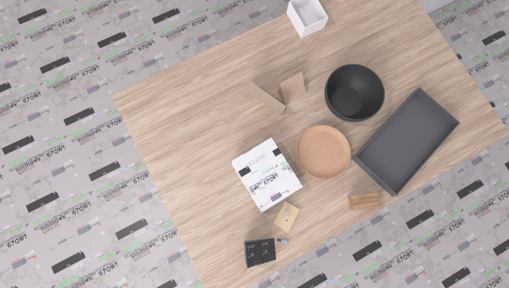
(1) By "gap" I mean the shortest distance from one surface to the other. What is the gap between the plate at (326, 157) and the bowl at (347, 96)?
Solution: 3.2 cm
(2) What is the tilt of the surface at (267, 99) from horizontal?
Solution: 90°
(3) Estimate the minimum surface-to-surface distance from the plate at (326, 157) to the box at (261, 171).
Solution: 3.6 cm
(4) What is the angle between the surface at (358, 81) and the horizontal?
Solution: 56°
